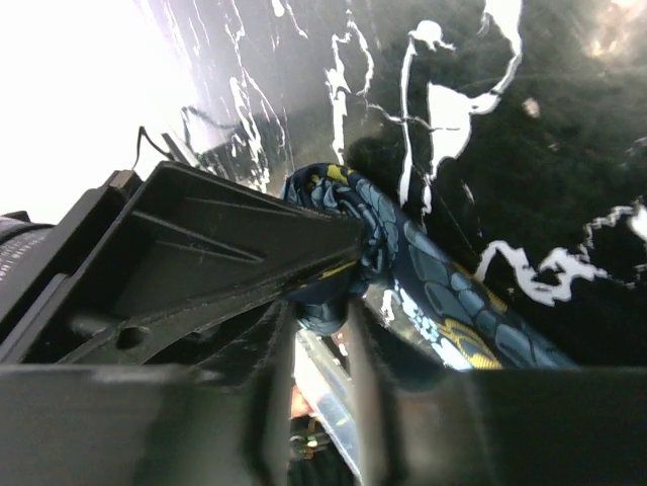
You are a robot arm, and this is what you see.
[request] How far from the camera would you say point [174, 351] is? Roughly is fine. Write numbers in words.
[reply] One hundred forty-one millimetres.
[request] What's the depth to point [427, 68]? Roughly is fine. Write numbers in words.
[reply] Ninety-one millimetres.
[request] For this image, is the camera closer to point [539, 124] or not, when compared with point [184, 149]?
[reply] Yes.
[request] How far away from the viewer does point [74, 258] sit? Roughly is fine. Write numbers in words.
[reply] One hundred thirty-six millimetres.
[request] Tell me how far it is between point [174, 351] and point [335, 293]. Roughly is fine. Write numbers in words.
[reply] Sixty-one millimetres.
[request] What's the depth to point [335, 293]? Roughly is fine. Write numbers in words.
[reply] One hundred forty-five millimetres.
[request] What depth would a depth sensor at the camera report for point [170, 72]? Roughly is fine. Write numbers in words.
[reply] Three hundred fifty-six millimetres.
